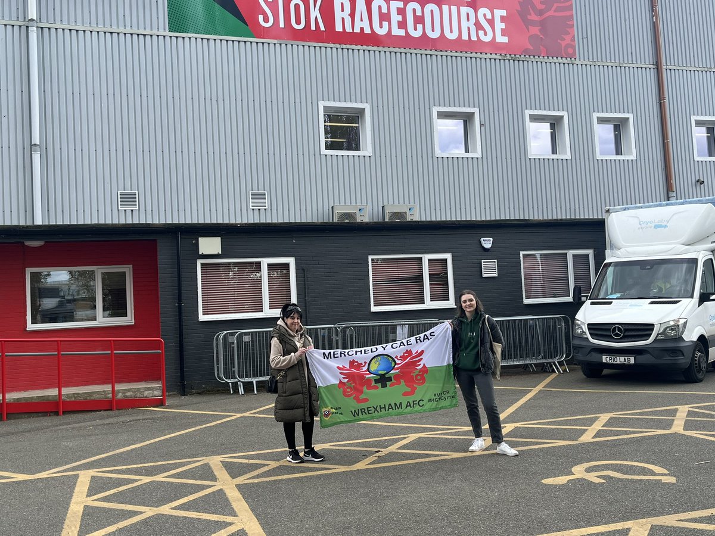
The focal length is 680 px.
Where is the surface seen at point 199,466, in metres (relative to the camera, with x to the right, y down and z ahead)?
(-1.69, 2.12, 7.26)

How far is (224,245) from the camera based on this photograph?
13555mm

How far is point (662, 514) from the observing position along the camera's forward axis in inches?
204

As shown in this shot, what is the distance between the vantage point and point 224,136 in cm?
1376

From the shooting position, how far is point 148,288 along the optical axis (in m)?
14.3

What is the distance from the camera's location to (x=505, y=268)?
15.4m

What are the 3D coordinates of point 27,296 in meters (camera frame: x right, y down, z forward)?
(-6.54, 0.56, 13.43)

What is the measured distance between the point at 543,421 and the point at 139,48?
10.3m

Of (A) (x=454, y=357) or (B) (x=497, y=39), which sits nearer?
(A) (x=454, y=357)

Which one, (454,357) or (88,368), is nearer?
(454,357)

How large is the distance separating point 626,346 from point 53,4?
40.3 ft

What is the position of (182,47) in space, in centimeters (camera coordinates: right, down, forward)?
(-353, -443, 1366)

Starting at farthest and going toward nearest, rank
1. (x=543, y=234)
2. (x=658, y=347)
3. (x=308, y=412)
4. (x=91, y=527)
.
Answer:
(x=543, y=234) > (x=658, y=347) > (x=308, y=412) > (x=91, y=527)

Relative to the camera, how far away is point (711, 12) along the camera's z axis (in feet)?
58.1

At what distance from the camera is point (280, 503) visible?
19.0 feet

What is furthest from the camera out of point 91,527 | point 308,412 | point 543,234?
point 543,234

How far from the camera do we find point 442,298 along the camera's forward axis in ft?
49.2

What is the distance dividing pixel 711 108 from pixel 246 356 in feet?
44.5

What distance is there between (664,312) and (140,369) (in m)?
9.92

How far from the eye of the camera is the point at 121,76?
43.4ft

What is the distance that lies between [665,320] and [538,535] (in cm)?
764

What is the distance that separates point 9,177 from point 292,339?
8160mm

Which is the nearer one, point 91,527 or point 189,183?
point 91,527
